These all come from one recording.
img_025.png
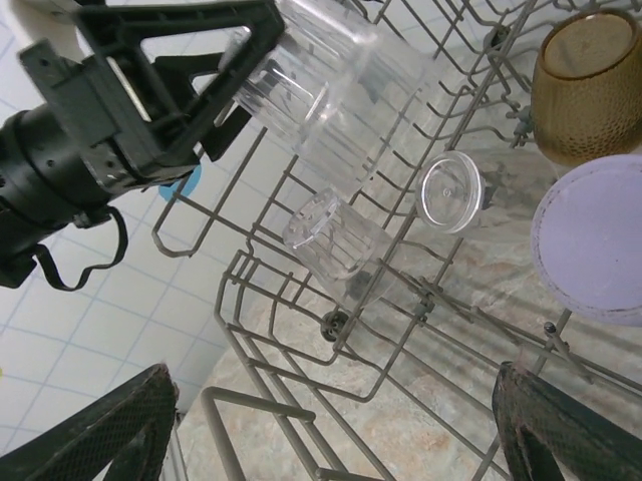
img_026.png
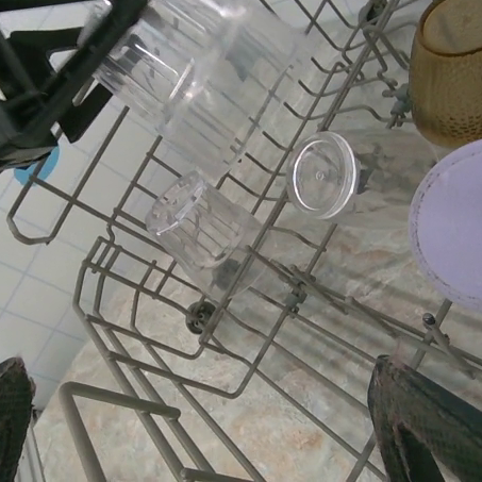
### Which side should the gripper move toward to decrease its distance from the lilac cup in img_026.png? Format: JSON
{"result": "right"}

